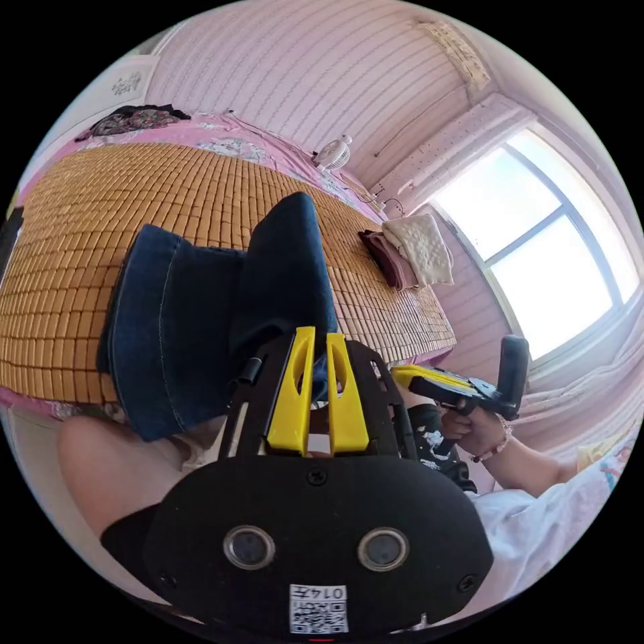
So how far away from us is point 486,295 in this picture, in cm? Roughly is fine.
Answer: Approx. 122 centimetres.
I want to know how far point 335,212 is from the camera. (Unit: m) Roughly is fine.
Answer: Approx. 0.72 metres.
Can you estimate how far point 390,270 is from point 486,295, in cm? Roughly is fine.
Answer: Approx. 125 centimetres.
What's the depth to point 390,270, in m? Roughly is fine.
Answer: Approx. 0.64 metres.
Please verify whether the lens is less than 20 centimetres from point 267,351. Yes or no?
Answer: Yes.
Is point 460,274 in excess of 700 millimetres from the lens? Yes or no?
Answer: Yes.
